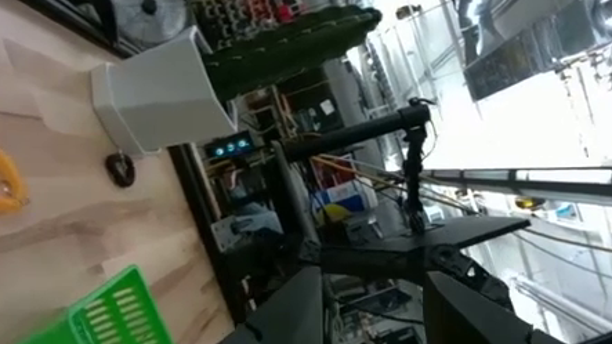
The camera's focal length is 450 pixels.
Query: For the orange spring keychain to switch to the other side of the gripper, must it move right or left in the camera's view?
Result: right
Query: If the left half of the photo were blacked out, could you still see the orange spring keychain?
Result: no
